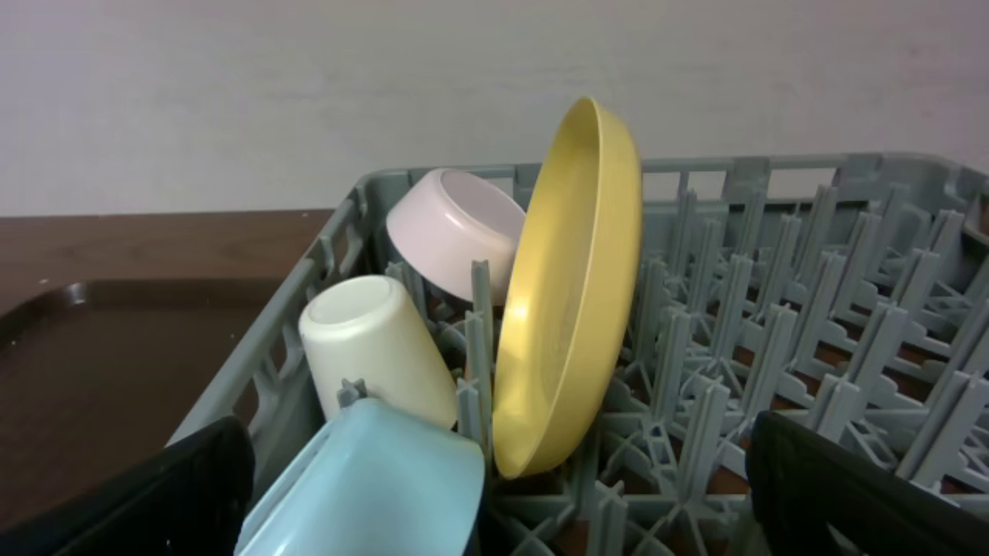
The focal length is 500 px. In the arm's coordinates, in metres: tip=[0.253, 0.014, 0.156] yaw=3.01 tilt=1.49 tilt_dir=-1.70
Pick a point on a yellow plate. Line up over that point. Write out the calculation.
Yellow plate: pixel (598, 240)
Going straight down, the gripper lands: below the picture
Offset right in the picture ≈ 0.036 m
Offset up in the picture ≈ 0.083 m
Picture right, in the arm's axes = (cos(yaw), sin(yaw)) = (cos(3.01), sin(3.01)) = (-0.991, 0.131)
Picture up, in the arm's axes = (-sin(yaw), cos(yaw)) = (-0.131, -0.991)
Move = offset right × picture right + offset up × picture up = 0.036 × (-0.991, 0.131) + 0.083 × (-0.131, -0.991) = (-0.047, -0.078) m
Target = tip + move = (0.253, 0.014) + (-0.047, -0.078) = (0.206, -0.064) m
Distance to move = √((-0.047)² + (-0.078)²) = 0.091 m
Lined up to begin with (within 0.02 m)? 0.091 ≥ 0.02, so no
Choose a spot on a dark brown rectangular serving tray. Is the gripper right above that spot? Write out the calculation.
Dark brown rectangular serving tray: pixel (118, 345)
Going straight down, the gripper lands: below the picture
Offset right in the picture ≈ -0.316 m
Offset up in the picture ≈ 0.259 m
Picture right, in the arm's axes = (cos(yaw), sin(yaw)) = (cos(3.01), sin(3.01)) = (-0.991, 0.131)
Picture up, in the arm's axes = (-sin(yaw), cos(yaw)) = (-0.131, -0.991)
Move = offset right × picture right + offset up × picture up = -0.316 × (-0.991, 0.131) + 0.259 × (-0.131, -0.991) = (0.279, -0.298) m
Target = tip + move = (0.253, 0.014) + (0.279, -0.298) = (0.532, -0.284) m
Distance to move = √(0.279² + (-0.298)²) = 0.408 m
Lined up (within 0.02 m)? 0.408 ≥ 0.02, so no
